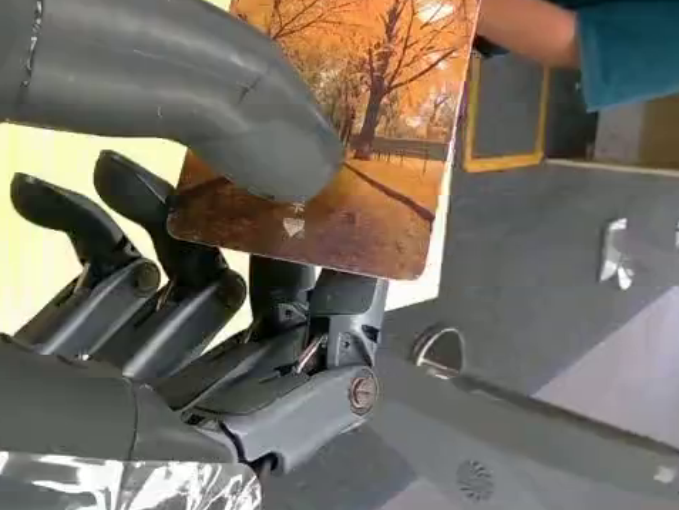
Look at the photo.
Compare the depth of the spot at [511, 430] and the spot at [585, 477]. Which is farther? the spot at [511, 430]
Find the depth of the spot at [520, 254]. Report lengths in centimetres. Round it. 258 cm
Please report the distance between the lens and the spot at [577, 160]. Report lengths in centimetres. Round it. 264 cm
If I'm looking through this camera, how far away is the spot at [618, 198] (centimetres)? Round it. 337 cm
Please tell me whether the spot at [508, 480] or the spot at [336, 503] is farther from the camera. the spot at [336, 503]
